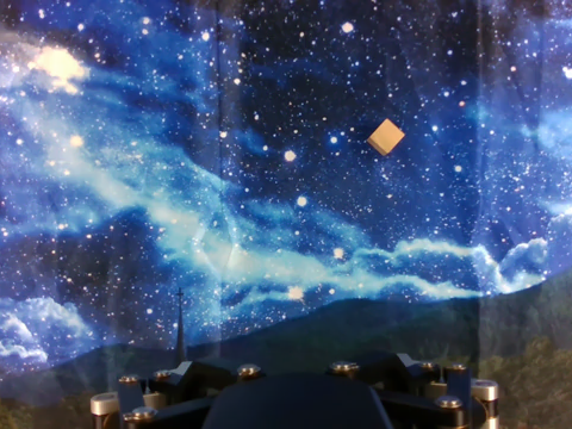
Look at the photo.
Quick one: depth of the spot at pixel <38, 318>?
A. 15.3 centimetres
B. 44.0 centimetres
C. 25.9 centimetres
D. 9.0 centimetres
B
Give me the range from the camera to the spot at pixel <241, 248>.
A. 43.7 centimetres
B. 67.9 centimetres
A
i need the depth for the spot at pixel <491, 246>
A. 43.5 centimetres
B. 69.4 centimetres
A
How far is the spot at pixel <23, 89> from the spot at pixel <491, 246>?
A. 39.7 centimetres
B. 85.1 centimetres
A
Is the spot at pixel <216, 79> less than 30 centimetres away from where the picture was taken?
A. Yes
B. No
B
Quick one: depth of the spot at pixel <560, 373>?
A. 43.4 centimetres
B. 93.3 centimetres
C. 20.2 centimetres
A
Camera distance of the spot at pixel <259, 244>?
A. 43.7 centimetres
B. 120.5 centimetres
C. 200.1 centimetres
D. 72.6 centimetres
A
Could you work out the distance between the spot at pixel <241, 248> and the spot at pixel <259, 244>?
1.5 centimetres.
